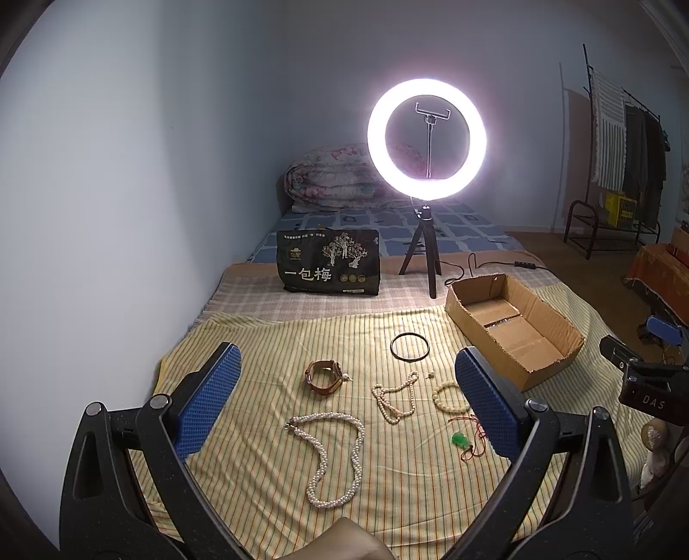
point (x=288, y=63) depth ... 133 centimetres
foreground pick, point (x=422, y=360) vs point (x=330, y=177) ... point (x=422, y=360)
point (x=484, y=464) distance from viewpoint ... 23 centimetres
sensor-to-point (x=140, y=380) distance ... 33 centimetres
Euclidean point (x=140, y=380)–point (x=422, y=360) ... 49 centimetres
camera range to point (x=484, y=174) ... 169 centimetres
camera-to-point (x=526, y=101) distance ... 136 centimetres
